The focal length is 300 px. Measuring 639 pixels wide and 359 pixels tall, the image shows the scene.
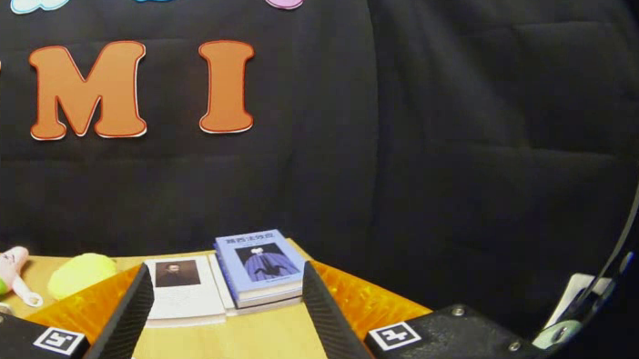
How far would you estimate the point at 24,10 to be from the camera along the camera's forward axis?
0.41 meters

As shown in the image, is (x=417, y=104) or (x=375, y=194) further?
(x=375, y=194)

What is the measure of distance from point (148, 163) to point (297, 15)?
2.387 feet

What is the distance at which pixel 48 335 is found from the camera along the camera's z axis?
52 millimetres

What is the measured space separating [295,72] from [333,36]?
0.727 feet

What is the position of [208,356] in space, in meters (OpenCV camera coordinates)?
(-0.150, 0.354, 0.399)

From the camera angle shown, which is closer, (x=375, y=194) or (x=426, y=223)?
(x=426, y=223)

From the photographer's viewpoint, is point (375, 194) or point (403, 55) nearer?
point (403, 55)

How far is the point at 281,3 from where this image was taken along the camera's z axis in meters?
0.82

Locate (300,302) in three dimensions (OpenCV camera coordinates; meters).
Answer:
(-0.021, 0.297, 0.587)

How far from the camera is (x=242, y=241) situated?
65.4cm

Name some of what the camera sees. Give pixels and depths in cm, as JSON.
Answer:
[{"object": "wooden table", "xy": [275, 350], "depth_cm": 43.9}, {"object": "yellow ball", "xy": [80, 274], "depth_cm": 41.0}, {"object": "blue book", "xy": [264, 266], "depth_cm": 55.9}, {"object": "white book", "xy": [182, 290], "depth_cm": 53.0}]

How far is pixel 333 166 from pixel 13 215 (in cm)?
108.8

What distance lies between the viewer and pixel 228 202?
0.89 meters

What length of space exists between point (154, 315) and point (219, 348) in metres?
0.14

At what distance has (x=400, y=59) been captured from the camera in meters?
0.93

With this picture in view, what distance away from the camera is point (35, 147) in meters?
0.56

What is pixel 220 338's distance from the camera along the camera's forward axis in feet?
1.48
